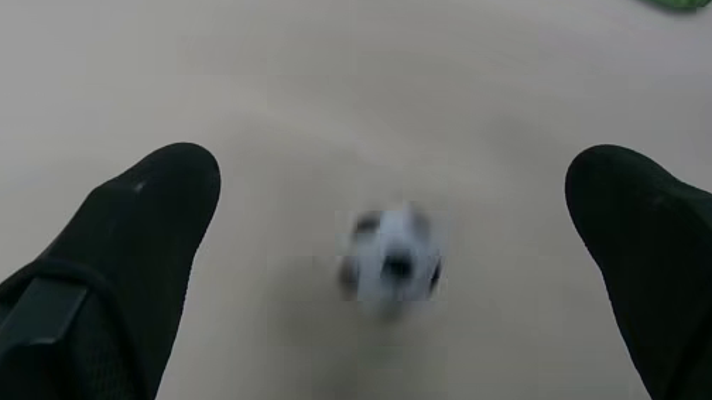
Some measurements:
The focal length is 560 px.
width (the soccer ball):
2.1 cm
